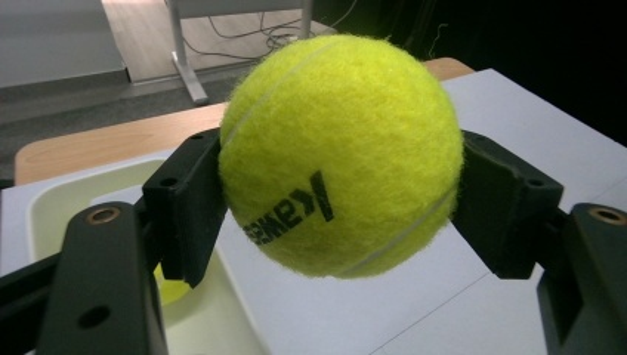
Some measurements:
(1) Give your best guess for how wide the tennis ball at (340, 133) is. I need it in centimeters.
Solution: 6.7 cm
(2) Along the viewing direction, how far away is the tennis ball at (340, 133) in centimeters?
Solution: 7.4 cm
